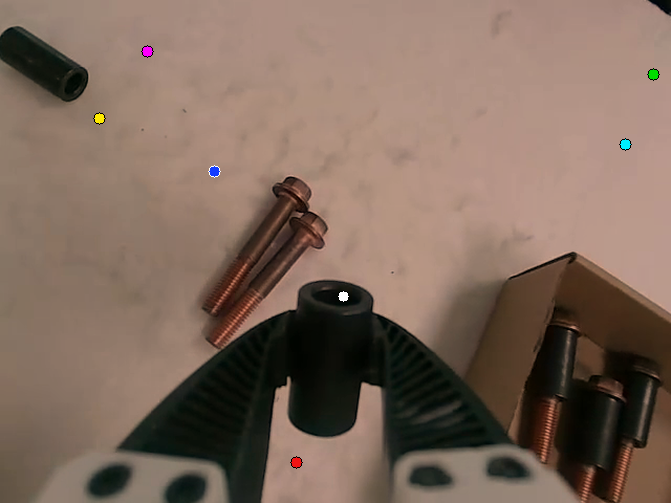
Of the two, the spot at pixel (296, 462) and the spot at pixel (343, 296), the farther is the spot at pixel (296, 462).
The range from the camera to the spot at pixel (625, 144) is 32 centimeters.
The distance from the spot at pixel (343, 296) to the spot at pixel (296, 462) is 11 centimeters.
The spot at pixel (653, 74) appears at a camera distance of 35 centimeters.
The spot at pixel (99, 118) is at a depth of 22 centimeters.
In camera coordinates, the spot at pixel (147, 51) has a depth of 24 centimeters.
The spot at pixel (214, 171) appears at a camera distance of 23 centimeters.
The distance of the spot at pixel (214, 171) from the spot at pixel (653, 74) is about 33 centimeters.
